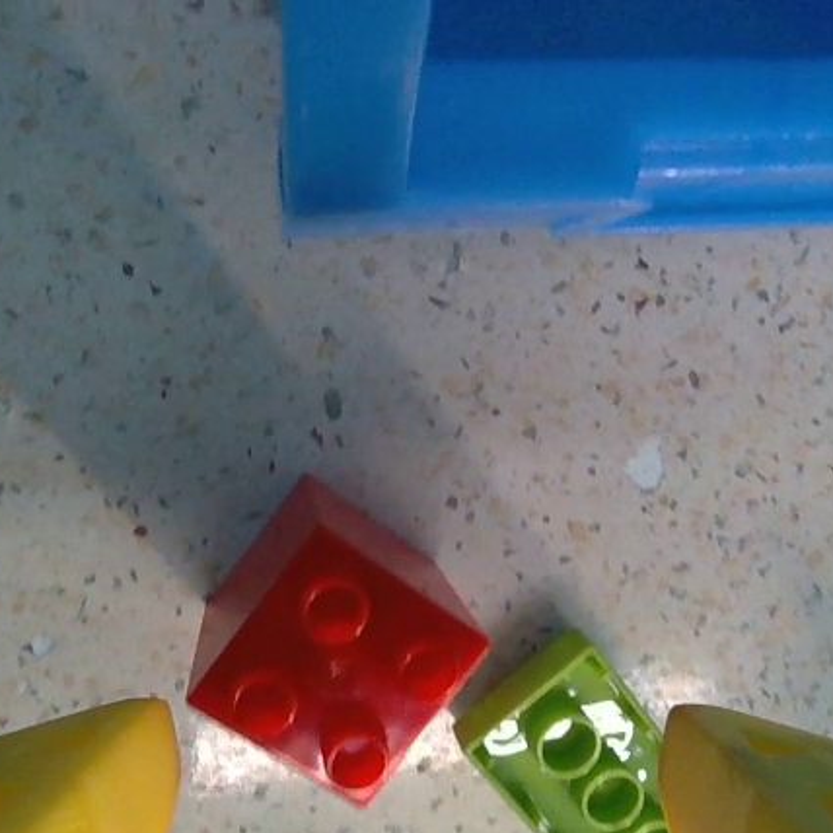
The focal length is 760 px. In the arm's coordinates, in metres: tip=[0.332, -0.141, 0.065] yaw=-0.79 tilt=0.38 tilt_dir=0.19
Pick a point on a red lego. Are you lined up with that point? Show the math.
Red lego: at (339, 662)
Going straight down, the gripper lands at: (396, 695)
Gap right in the picture ≈ -0.008 m
Gap up in the picture ≈ 0.005 m
Picture right, in the arm's axes = (cos(yaw), sin(yaw)) = (cos(-0.79), sin(-0.79)) = (0.704, -0.710)
Picture up, in the arm's axes = (-sin(yaw), cos(yaw)) = (0.710, 0.704)
Move = gap right × picture right + gap up × picture up = -0.008 × (0.704, -0.710) + 0.005 × (0.710, 0.704) = (-0.002, 0.009) m
Target = tip + move = (0.332, -0.141) + (-0.002, 0.009) = (0.330, -0.132) m
Length of the move = √((-0.002)² + 0.009²) = 0.009 m
Lined up (within 0.02 m)? 0.009 < 0.02, so yes
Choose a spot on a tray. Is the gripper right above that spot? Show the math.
Tray: at (349, 117)
Going straight down, the gripper lands at: (396, 695)
Gap right in the picture ≈ -0.009 m
Gap up in the picture ≈ 0.068 m
Picture right, in the arm's axes = (cos(yaw), sin(yaw)) = (cos(-0.79), sin(-0.79)) = (0.704, -0.710)
Picture up, in the arm's axes = (-sin(yaw), cos(yaw)) = (0.710, 0.704)
Move = gap right × picture right + gap up × picture up = -0.009 × (0.704, -0.710) + 0.068 × (0.710, 0.704) = (0.042, 0.054) m
Target = tip + move = (0.332, -0.141) + (0.042, 0.054) = (0.374, -0.087) m
Length of the move = √(0.042² + 0.054²) = 0.068 m
Lined up (within 0.02 m)? 0.068 ≥ 0.02, so no
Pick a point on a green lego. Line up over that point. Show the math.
Green lego: at (582, 769)
Going straight down, the gripper lands at: (396, 695)
Gap right in the picture ≈ 0.041 m
Gap up in the picture ≈ -0.032 m
Picture right, in the arm's axes = (cos(yaw), sin(yaw)) = (cos(-0.79), sin(-0.79)) = (0.704, -0.710)
Picture up, in the arm's axes = (-sin(yaw), cos(yaw)) = (0.710, 0.704)
Move = gap right × picture right + gap up × picture up = 0.041 × (0.704, -0.710) + (-0.032) × (0.710, 0.704) = (0.006, -0.052) m
Target = tip + move = (0.332, -0.141) + (0.006, -0.052) = (0.338, -0.193) m
Length of the move = √(0.006² + (-0.052)²) = 0.052 m
Lined up already (within 0.02 m)? 0.052 ≥ 0.02, so no
